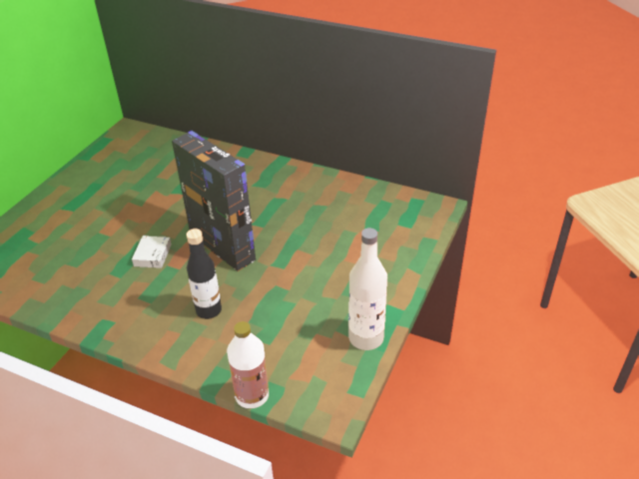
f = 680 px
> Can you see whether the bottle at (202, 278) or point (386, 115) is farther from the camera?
point (386, 115)
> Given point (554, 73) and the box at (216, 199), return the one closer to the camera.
the box at (216, 199)
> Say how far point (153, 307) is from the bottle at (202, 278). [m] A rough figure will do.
0.2 metres
